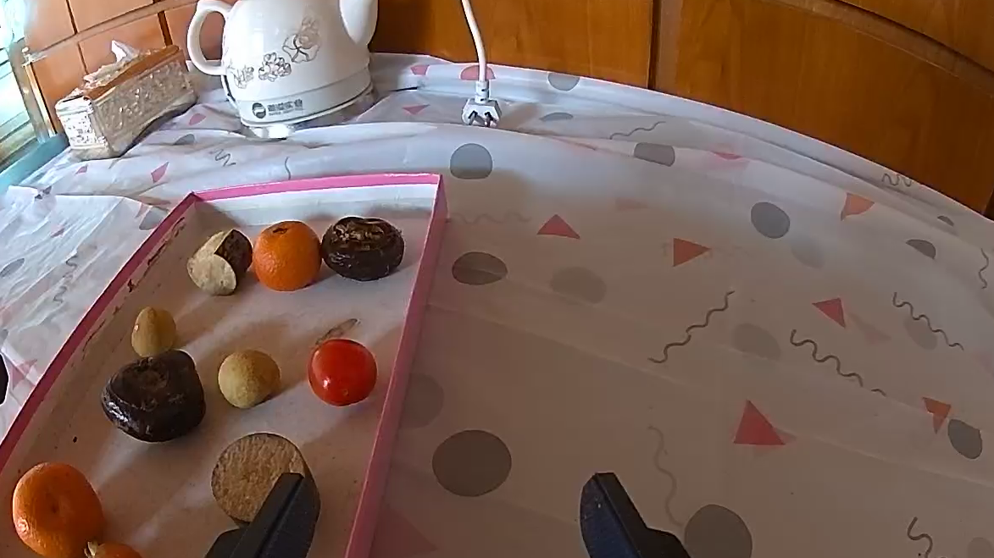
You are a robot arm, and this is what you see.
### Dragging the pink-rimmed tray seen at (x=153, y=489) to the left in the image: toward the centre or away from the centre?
Away from the centre.

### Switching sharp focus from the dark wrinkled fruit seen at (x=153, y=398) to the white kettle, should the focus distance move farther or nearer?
Farther.

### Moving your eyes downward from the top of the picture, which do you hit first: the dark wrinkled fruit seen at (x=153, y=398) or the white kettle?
The white kettle.

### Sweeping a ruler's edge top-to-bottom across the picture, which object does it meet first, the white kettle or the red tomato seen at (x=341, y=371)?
The white kettle.

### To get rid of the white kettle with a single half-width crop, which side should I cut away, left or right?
Left.

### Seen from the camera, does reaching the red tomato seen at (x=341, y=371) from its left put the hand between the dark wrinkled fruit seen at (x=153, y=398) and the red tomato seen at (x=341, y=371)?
Yes.

